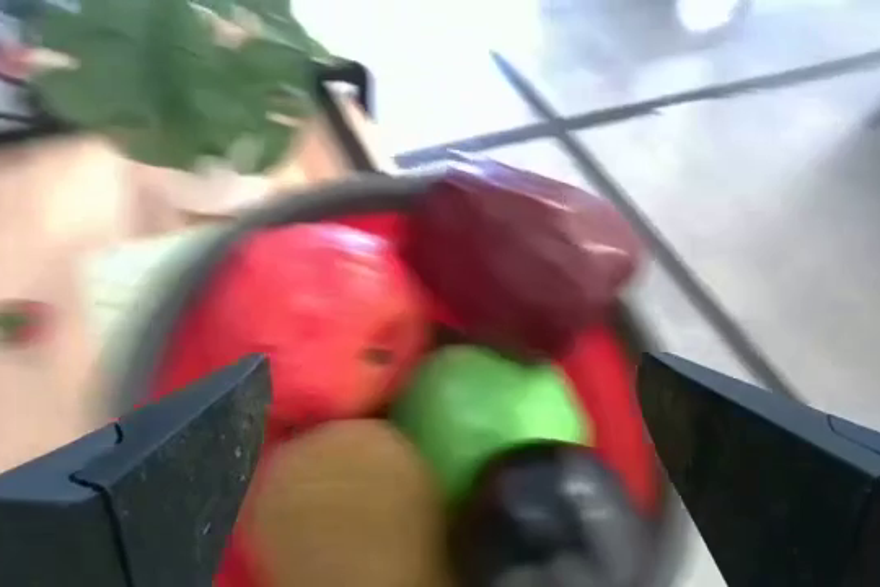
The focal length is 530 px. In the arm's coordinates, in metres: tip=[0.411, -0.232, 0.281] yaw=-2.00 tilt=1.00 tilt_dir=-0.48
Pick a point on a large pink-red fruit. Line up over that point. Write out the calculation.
Large pink-red fruit: at (520, 247)
Spot straight below the gripper: (433, 480)
Offset right in the image ≈ 0.025 m
Offset up in the image ≈ 0.062 m
Image right, in the arm's axes = (cos(yaw), sin(yaw)) = (cos(-2.00), sin(-2.00)) = (-0.416, -0.909)
Image up, in the arm's axes = (-sin(yaw), cos(yaw)) = (0.909, -0.416)
Move = offset right × image right + offset up × image up = 0.025 × (-0.416, -0.909) + 0.062 × (0.909, -0.416) = (0.046, -0.049) m
Target = tip + move = (0.411, -0.232) + (0.046, -0.049) = (0.457, -0.281) m
Length of the move = √(0.046² + (-0.049)²) = 0.067 m
Lined up to begin with (within 0.02 m)? 0.067 ≥ 0.02, so no
